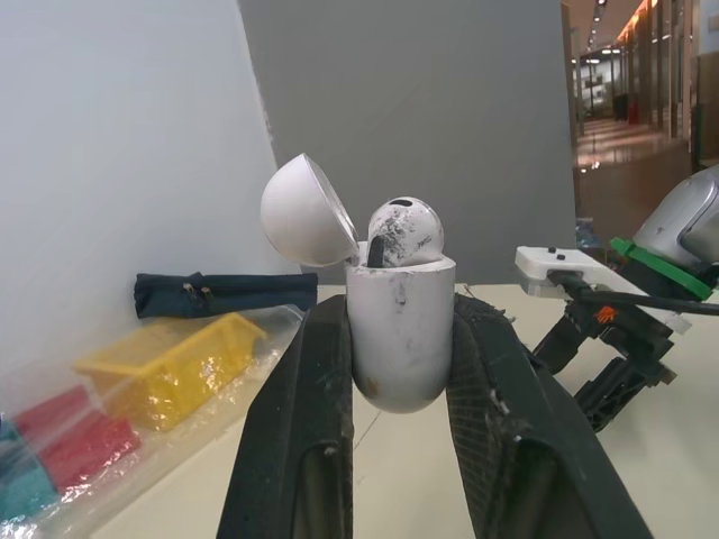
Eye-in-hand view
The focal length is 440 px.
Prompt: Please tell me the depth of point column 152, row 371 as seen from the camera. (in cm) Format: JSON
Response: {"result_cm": 44.0}

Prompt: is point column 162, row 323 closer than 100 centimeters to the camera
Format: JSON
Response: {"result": true}

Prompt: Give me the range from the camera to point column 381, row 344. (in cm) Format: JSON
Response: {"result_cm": 7.8}

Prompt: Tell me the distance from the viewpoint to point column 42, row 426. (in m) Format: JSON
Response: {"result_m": 0.422}

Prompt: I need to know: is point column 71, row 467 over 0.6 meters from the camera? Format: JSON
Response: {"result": false}

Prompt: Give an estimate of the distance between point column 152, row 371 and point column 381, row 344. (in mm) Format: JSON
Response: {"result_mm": 432}

